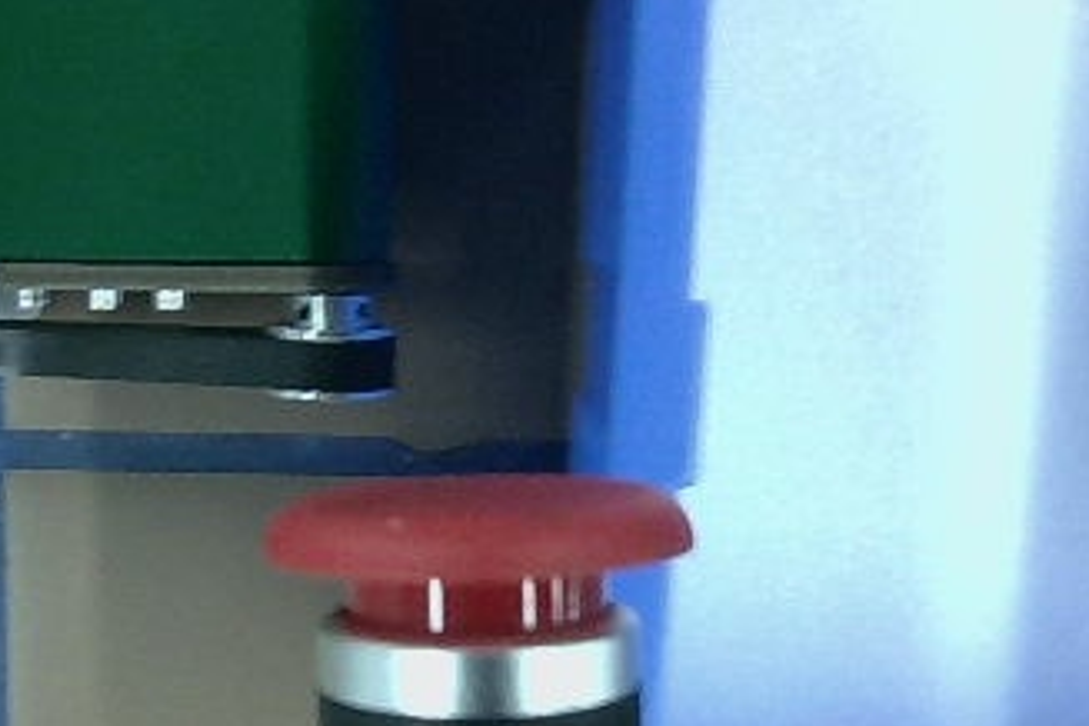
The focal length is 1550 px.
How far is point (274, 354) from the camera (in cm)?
31.6
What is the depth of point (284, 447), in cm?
39.0
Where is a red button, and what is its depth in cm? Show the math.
Pixel: (444, 557)
Edges: (274, 559), (654, 559)
Span in pixels = 654 - 274 = 380 px
Real span ≈ 3.6 cm
Distance from the camera = focal length * real span / span in pixels = 1550 * 3.6 / 380 = 14.7 cm
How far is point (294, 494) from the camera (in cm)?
39.3
